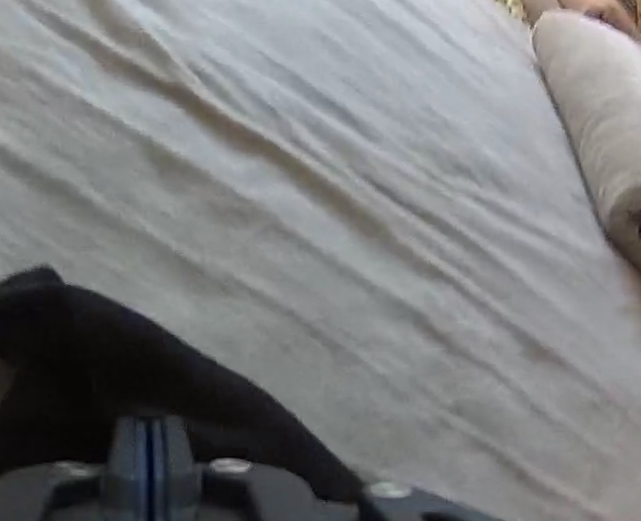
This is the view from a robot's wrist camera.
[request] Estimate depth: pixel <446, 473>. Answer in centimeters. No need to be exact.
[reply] 34 cm.
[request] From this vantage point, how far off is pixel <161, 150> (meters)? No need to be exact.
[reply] 0.35 m.
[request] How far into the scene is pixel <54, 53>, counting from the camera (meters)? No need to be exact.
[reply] 0.34 m.
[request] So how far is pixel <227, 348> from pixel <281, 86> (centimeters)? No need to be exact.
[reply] 24 cm.
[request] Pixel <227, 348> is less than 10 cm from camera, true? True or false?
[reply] False.
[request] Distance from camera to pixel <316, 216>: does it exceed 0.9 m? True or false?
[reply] False.
